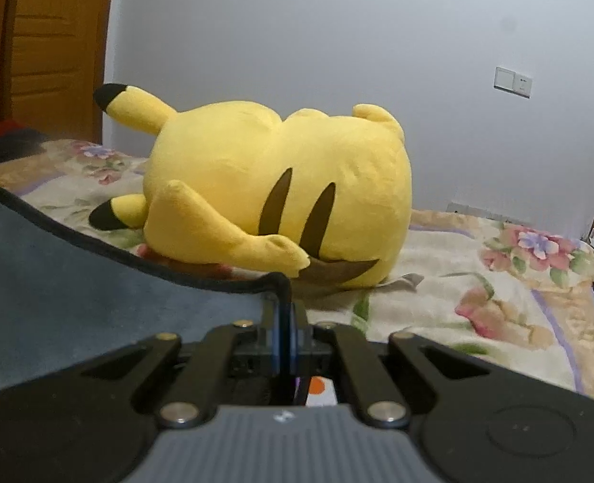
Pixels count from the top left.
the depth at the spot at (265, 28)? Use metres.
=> ~1.323 m
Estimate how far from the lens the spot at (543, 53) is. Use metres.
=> ~1.055 m
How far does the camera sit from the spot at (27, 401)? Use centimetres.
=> ~4.8 cm
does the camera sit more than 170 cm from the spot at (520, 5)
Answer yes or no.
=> No
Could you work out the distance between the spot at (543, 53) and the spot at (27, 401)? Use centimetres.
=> ~169.3 cm
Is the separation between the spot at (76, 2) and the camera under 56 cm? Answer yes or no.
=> No
